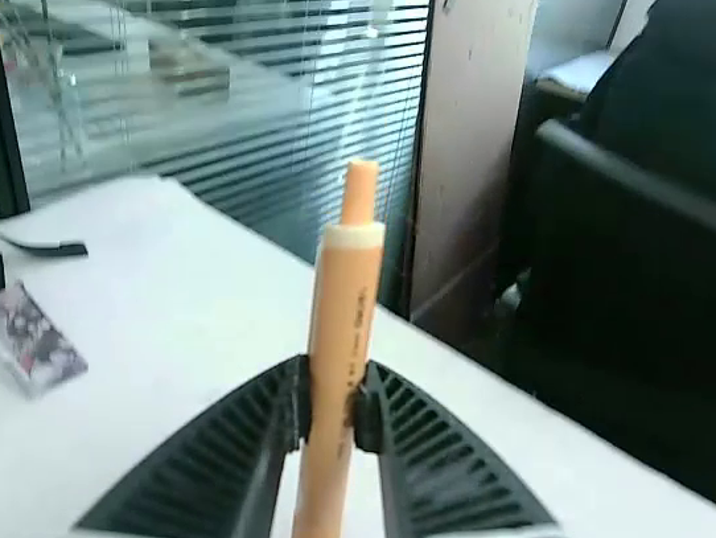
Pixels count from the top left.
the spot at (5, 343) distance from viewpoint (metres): 0.404
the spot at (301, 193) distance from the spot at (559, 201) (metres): 0.456
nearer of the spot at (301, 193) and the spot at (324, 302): spot at (324, 302)
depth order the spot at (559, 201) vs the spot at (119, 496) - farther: spot at (559, 201)
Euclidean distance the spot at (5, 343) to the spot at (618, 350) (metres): 0.626
